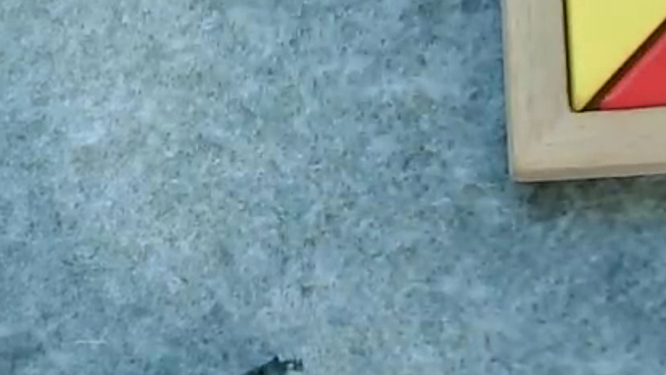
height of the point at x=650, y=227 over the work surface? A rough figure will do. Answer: Its height is 0 centimetres.
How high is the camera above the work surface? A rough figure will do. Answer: It's 14 centimetres up.
